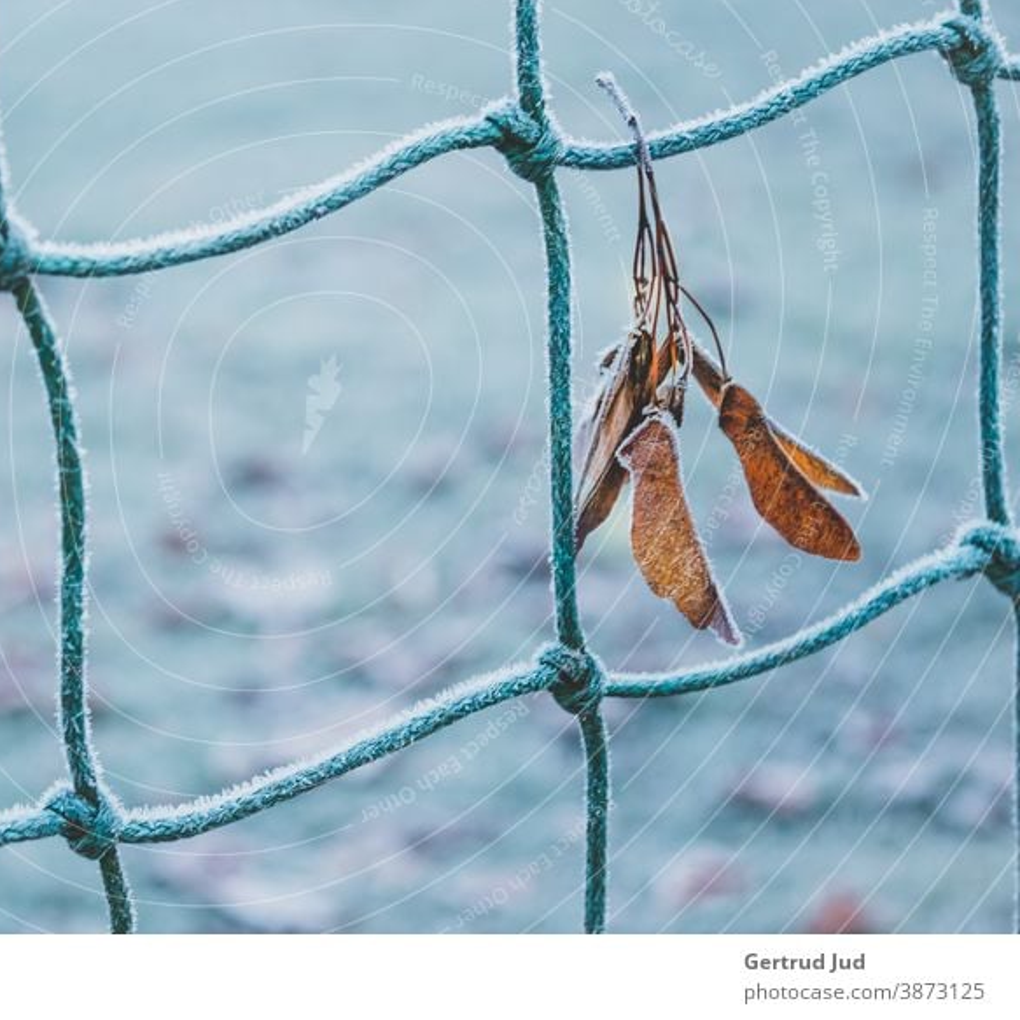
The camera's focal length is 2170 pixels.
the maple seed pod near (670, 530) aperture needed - 0.012m.
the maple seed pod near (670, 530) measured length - 0.043m.
